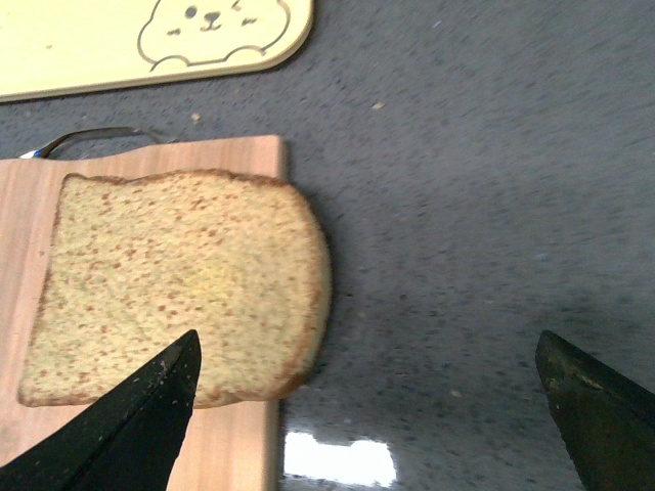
Determine the distance from the spot at pixel 490,333 to the spot at pixel 118,353. I need it in m. Answer in a sentence.
Taking depth into account, the spot at pixel 490,333 and the spot at pixel 118,353 are 0.169 m apart.
Determine the distance from the spot at pixel 554,96 to the spot at pixel 15,88. I need it in m. Answer in a sentence.
Taking depth into account, the spot at pixel 554,96 and the spot at pixel 15,88 are 0.343 m apart.
Determine the distance from the spot at pixel 438,350 to the spot at pixel 467,119. I need it in m. Answer in a sentence.
Taking depth into account, the spot at pixel 438,350 and the spot at pixel 467,119 are 0.119 m apart.
How much distance separates the camera from the spot at pixel 490,333, in m? Answer in a sentence.
The spot at pixel 490,333 sits 0.183 m from the camera.
Is the spot at pixel 438,350 nearer than 0.3 m to the camera or not?
Yes
what is distance of the spot at pixel 31,466 to the camera
I need it in m. Answer in a sentence.
From the viewpoint of this photo, the spot at pixel 31,466 is 0.060 m away.
How far is the spot at pixel 118,353 from where the picture was taken, in m? Answer in a sentence.
The camera sees the spot at pixel 118,353 at a depth of 0.184 m.
closer one? the spot at pixel 15,88 / the spot at pixel 467,119
Answer in a sentence.
Comparing the spot at pixel 15,88 with the spot at pixel 467,119, the nearer to the camera is the spot at pixel 467,119.
